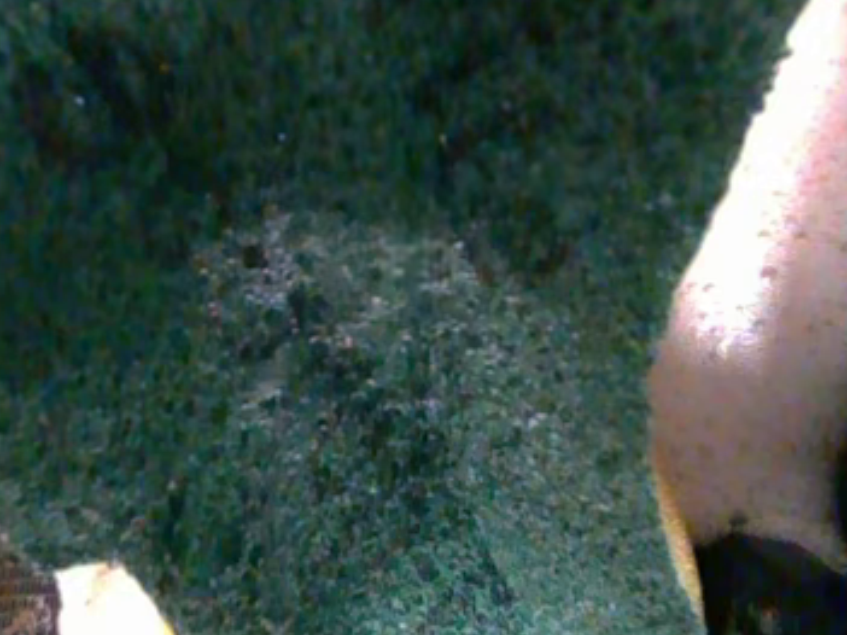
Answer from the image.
> How far off is the green sponge from the hand's fingertips? Reply in plain English.
It measures 6.0cm.
